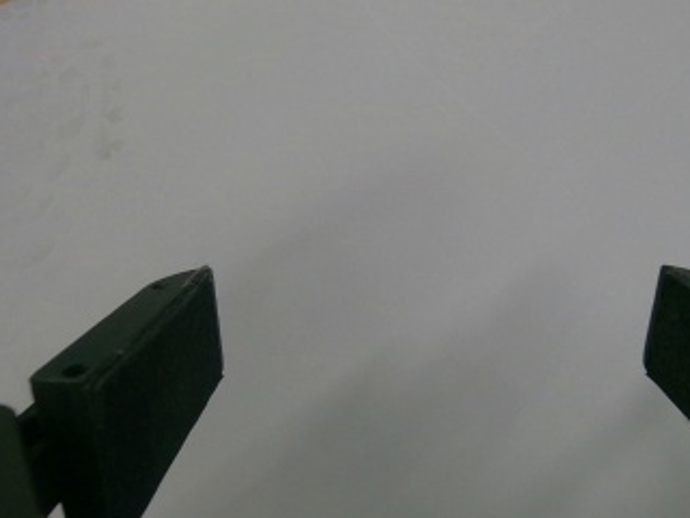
1. What depth would a depth sensor at the camera report for point (x=141, y=147)?
(A) 8 inches
(B) 16 inches
A
2. Point (x=440, y=290) and point (x=63, y=130): which is further from the camera?
(A) point (x=440, y=290)
(B) point (x=63, y=130)
B
3. what depth is point (x=143, y=52) at
(A) 10 inches
(B) 3 inches
(C) 1 inch
(D) 5 inches
A
4. In this picture, how far from the camera is point (x=132, y=409)?
(A) 6 inches
(B) 3 inches
B
5. Need the camera-distance difference: point (x=412, y=89) minus point (x=343, y=311). Answer in inches. No need to be exact.
2 inches
6. How far is point (x=63, y=130) from point (x=143, y=52) (inches)? No need to be exact.
2 inches
